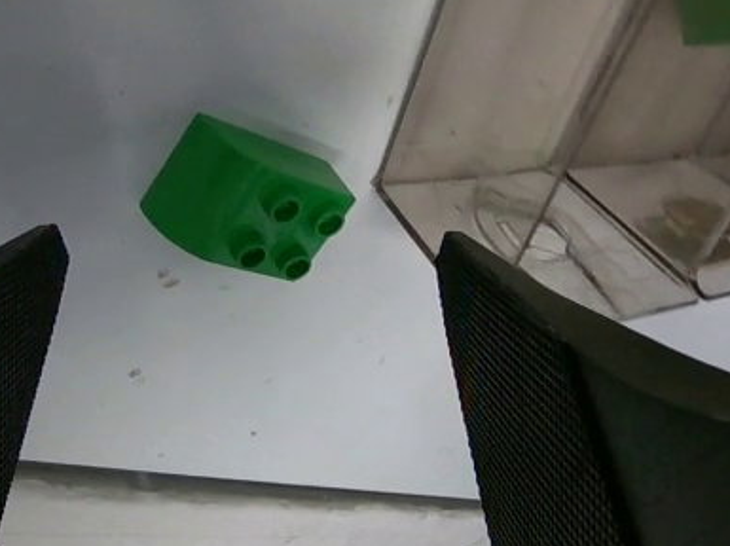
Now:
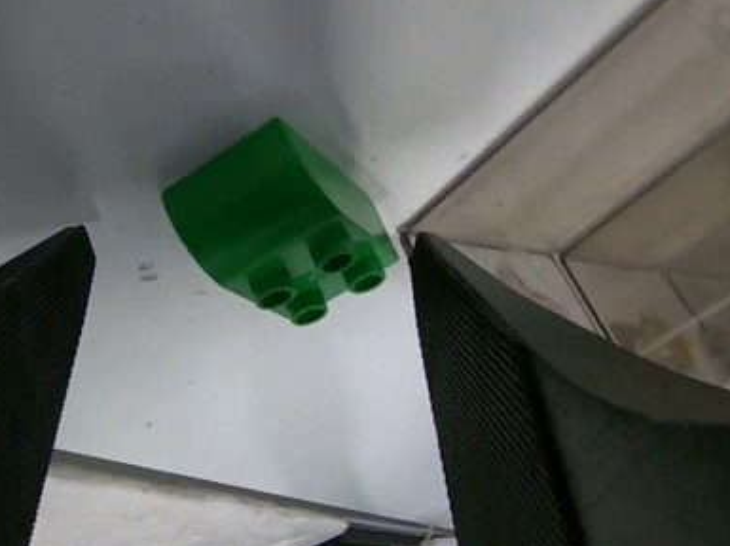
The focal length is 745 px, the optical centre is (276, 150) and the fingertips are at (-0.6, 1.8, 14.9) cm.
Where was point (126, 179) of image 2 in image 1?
[106, 199]
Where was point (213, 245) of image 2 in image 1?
[192, 232]
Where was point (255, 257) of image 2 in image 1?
[224, 229]
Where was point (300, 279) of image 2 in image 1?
[274, 240]
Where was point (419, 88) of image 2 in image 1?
[310, 55]
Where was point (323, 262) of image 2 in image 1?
[273, 213]
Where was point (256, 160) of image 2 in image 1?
[197, 153]
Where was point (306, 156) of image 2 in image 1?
[234, 136]
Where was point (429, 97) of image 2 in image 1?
[323, 60]
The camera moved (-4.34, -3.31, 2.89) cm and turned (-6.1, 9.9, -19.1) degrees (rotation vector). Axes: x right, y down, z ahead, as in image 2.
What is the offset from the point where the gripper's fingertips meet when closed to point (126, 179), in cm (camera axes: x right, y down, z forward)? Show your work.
In image 1: (106, 199)
Lens distortion: small
With the camera's turn undone = (106, 199) rotated by (6.1, -9.9, 19.1) degrees = (-29, 37)
Disparity in x = -29 - 126 = -155 px
Pixels from centre = -29 - 276 = -305 px
Depth = (focal length × move right - pixels from centre × move ahead) / disparity = (745 × (-4.34) - (-305) × 2.89) / (-155) = (-3233.3 - (-881.45)) / (-155) = -2351.85 / (-155) = 15.2 cm
Right of the camera = (x - centre x) × depth / focal length = (126 - 276) × 15.2 / 745 = -3.1 cm
Down from the camera = (y - centre y) × depth / focal length = (179 - 150) × 15.2 / 745 = 0.6 cm
Offset = (right, down, depth) - fingertips = (-3.1, 0.6, 15.2) - (-0.6, 1.8, 14.9) = (-2.5, -1.2, 0.3) cm
Between the fingers? maybe
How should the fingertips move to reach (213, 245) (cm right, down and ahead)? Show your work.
In image 1: (192, 232)
Lens distortion: small
With the camera's turn undone = (192, 232) rotated by (6.1, -9.9, 19.1) degrees = (51, 100)
Disparity in x = 51 - 213 = -162 px
Pixels from centre = 51 - 276 = -225 px
Depth = (focal length × move right - pixels from centre × move ahead) / disparity = (745 × (-4.34) - (-225) × 2.89) / (-162) = (-3233.3 - (-650.25)) / (-162) = -2583.05 / (-162) = 15.9 cm
Right of the camera = (x - centre x) × depth / focal length = (213 - 276) × 15.9 / 745 = -1.3 cm
Down from the camera = (y - centre y) × depth / focal length = (245 - 150) × 15.9 / 745 = 2.0 cm
Offset = (right, down, depth) - fingertips = (-1.3, 2.0, 15.9) - (-0.6, 1.8, 14.9) = (-0.7, 0.2, 1.0) cm
Between the fingers? yes
